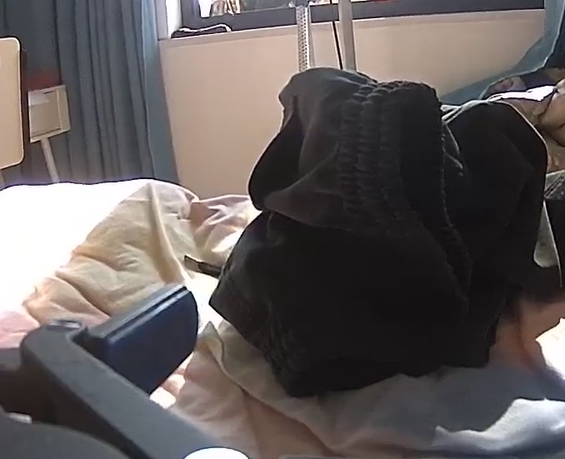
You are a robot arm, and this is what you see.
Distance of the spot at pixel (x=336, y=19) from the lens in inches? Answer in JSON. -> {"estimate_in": 59.6}
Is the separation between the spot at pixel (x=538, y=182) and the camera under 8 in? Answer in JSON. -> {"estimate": false}
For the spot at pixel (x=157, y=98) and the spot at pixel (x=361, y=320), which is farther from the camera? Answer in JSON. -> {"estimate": "spot at pixel (x=157, y=98)"}
